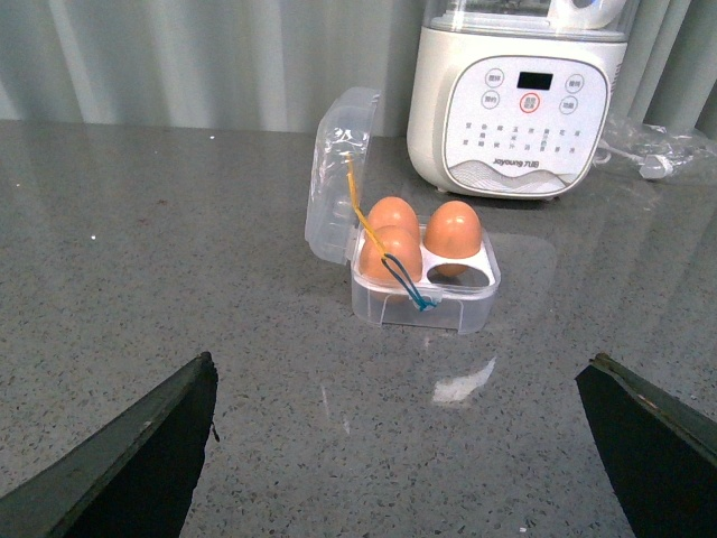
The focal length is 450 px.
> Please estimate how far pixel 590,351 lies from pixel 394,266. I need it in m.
~0.145 meters
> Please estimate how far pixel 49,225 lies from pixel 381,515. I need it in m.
~0.400 meters
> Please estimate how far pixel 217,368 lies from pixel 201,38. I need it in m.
~0.583 meters
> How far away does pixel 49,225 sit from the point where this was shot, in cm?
~41.4 centimeters
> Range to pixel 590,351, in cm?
~29.7 centimeters
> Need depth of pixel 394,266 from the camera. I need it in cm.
~28.2 centimeters
